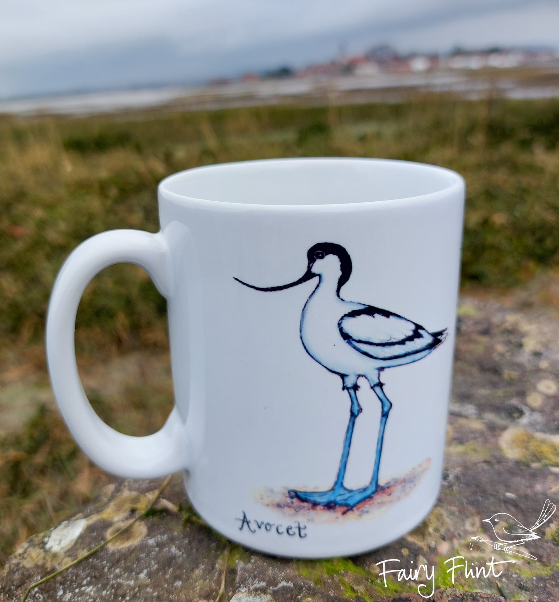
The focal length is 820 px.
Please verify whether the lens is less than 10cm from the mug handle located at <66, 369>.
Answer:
No
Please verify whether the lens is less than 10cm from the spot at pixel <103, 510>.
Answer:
No
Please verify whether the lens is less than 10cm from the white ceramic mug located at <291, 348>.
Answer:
No
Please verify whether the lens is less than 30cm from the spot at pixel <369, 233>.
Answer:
Yes
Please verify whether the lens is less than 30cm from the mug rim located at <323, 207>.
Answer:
Yes
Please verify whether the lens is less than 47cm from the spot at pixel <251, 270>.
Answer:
Yes
